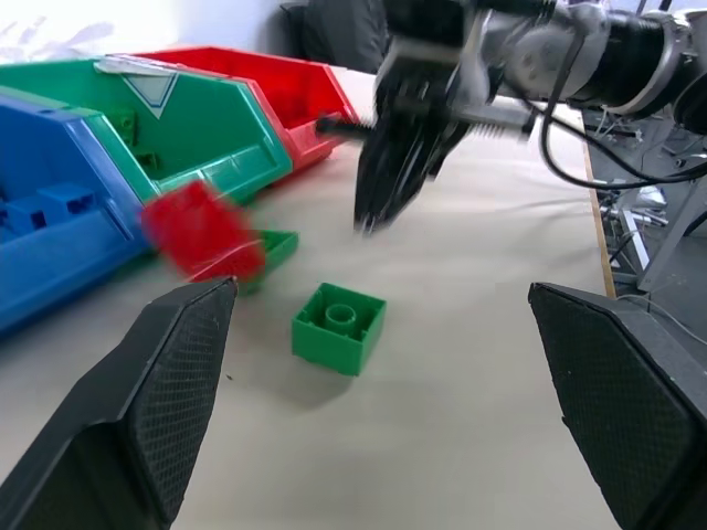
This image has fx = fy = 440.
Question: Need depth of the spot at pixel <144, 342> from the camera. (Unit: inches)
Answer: About 2.6 inches.

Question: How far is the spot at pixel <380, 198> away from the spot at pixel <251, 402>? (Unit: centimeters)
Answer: About 10.9 centimeters.

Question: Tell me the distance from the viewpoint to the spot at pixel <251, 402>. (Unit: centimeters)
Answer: About 16.3 centimeters.

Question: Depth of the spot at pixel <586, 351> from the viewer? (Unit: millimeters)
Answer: About 78 millimeters.

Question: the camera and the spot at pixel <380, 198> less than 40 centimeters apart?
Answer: Yes.

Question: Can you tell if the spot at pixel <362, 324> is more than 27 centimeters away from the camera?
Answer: No.

